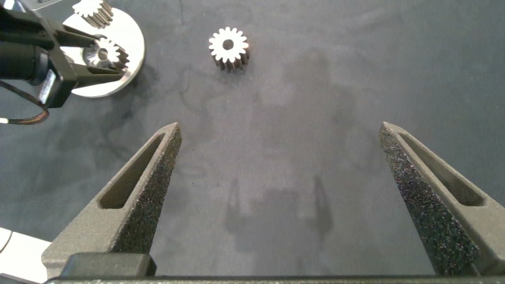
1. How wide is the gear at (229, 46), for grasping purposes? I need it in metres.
0.048
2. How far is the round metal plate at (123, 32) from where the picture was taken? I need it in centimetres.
37.0
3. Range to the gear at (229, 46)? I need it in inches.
13.2
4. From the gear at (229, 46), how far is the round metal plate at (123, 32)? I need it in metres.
0.165
